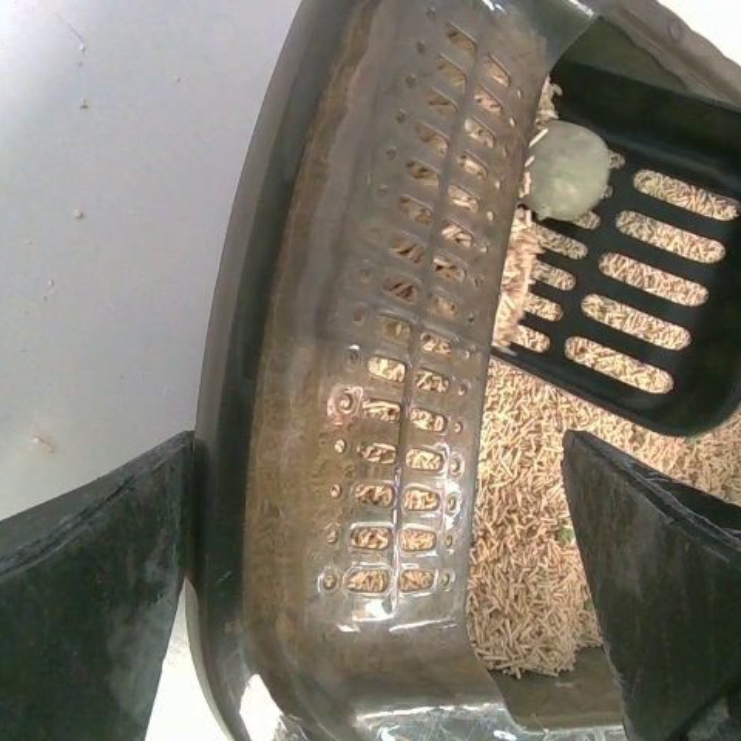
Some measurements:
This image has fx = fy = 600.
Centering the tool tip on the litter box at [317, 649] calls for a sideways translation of 15 millimetres left.
